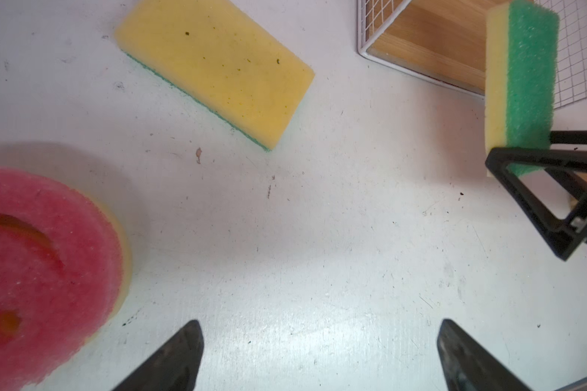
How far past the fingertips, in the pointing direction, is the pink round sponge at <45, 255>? ~0.030 metres
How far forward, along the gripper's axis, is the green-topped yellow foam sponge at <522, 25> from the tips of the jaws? ~0.163 metres
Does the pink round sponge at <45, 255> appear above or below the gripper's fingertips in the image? above
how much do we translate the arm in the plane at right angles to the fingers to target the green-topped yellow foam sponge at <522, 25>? 0.157 metres to the right, 0.109 metres up
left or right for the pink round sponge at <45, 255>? left
